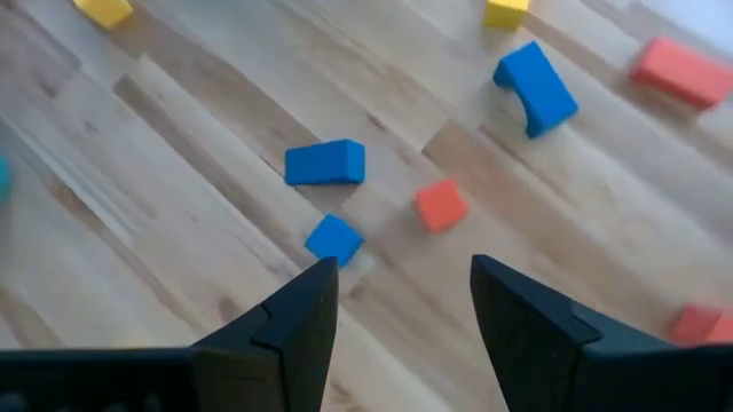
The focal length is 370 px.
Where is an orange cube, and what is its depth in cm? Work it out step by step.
Location: (441, 206)
Edges: (419, 217), (461, 196)
Apparent size = sqrt((461 - 419)**2 + (217 - 196)**2) = 47 px
Actual size ~ 3.3 cm
Distance from the camera = focal length * actual size / apparent size = 370 * 3.3 / 47 = 26.0 cm
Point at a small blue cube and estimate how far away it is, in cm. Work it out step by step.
Location: (333, 239)
Edges: (314, 227), (353, 256)
Apparent size = sqrt((353 - 314)**2 + (256 - 227)**2) = 49 px
Actual size ~ 3.5 cm
Distance from the camera = focal length * actual size / apparent size = 370 * 3.5 / 49 = 26.4 cm
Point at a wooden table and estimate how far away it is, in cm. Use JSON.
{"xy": [206, 218], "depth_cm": 30.8}
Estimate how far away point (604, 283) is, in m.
0.279
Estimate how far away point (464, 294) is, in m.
0.286
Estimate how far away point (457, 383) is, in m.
0.280
